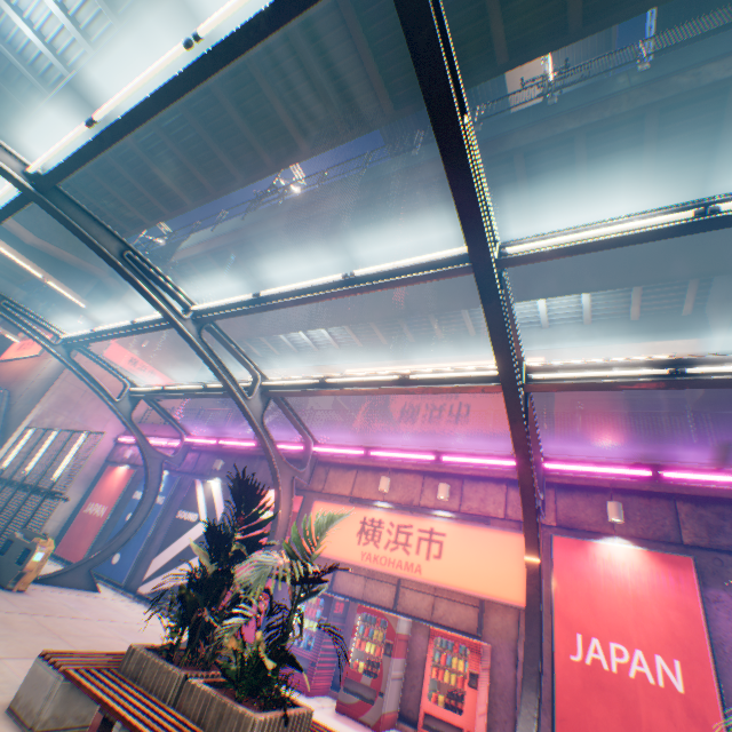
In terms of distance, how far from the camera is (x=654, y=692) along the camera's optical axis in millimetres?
6770

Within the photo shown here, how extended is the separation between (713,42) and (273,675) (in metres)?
18.0

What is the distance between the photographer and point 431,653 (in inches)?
309

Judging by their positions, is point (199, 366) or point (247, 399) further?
point (199, 366)

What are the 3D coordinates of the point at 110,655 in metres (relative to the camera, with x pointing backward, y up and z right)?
(-5.35, -4.24, -3.74)

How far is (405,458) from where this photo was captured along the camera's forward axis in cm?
1090

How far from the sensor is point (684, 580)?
292 inches

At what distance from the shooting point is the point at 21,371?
2238 cm

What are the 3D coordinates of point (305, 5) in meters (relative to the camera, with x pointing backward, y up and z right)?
(-3.46, 3.42, -0.57)

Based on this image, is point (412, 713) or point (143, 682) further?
point (412, 713)

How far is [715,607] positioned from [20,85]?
26912 mm

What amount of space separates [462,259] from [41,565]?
13.8 metres

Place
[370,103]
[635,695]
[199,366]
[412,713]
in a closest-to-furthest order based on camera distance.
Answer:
[635,695]
[412,713]
[370,103]
[199,366]

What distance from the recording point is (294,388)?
10312 mm

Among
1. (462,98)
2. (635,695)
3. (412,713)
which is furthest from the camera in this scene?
(412,713)

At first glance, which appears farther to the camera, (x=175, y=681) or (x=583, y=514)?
(x=583, y=514)

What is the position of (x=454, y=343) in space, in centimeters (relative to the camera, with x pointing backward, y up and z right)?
(-1992, 121, 482)

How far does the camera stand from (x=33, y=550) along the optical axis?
10258 millimetres

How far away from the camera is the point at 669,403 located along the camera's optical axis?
28.6 metres

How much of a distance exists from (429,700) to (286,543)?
5057 mm

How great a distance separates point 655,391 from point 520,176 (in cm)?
4621

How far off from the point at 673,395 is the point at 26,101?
41.8 meters

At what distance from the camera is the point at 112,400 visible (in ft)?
45.2
